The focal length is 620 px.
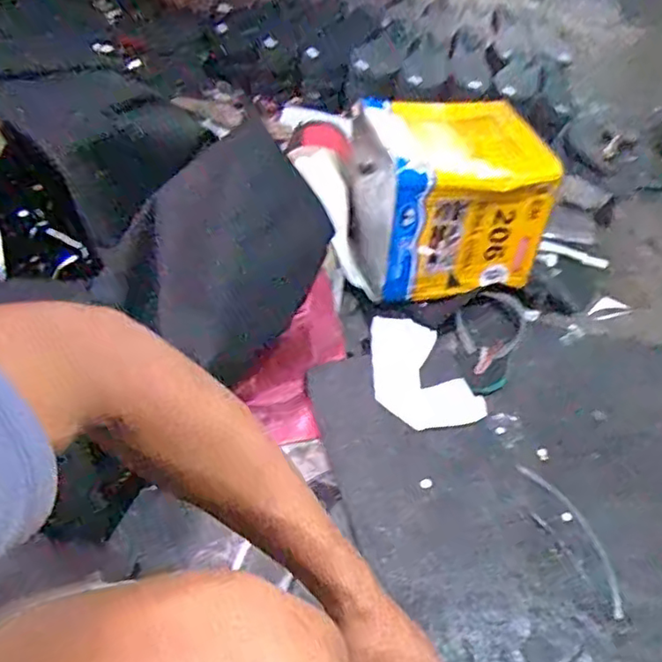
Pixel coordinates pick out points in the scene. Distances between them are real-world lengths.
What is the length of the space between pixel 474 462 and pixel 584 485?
0.160 meters

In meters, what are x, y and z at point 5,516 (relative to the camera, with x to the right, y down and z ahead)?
(-0.123, 0.072, 0.257)

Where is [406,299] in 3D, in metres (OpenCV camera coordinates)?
(0.122, -0.048, 0.971)

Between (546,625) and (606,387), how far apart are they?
0.403 m

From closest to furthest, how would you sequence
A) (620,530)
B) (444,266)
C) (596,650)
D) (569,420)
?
1. (596,650)
2. (620,530)
3. (569,420)
4. (444,266)

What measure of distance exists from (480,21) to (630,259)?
797mm

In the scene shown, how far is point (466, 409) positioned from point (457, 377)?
0.183 feet

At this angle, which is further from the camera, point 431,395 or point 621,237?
point 621,237

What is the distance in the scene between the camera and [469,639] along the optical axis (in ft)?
2.128

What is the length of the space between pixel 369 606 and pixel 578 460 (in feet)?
1.699

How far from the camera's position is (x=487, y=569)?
694mm

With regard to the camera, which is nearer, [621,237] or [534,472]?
[534,472]

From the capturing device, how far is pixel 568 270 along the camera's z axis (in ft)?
3.619

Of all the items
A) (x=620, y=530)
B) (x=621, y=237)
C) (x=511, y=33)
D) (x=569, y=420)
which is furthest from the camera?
(x=511, y=33)

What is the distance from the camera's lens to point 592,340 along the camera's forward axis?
98.4 centimetres

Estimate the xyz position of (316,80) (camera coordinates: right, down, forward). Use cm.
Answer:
(-2.0, -52.4, 138.1)

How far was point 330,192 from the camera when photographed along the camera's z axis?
105.7 centimetres

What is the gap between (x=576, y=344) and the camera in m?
0.969

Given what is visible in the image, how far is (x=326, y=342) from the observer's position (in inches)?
35.20

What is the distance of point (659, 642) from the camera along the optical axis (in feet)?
2.149

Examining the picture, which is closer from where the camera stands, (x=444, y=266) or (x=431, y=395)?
(x=431, y=395)

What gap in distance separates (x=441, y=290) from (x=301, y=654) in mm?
806

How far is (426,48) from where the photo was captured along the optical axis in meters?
1.342
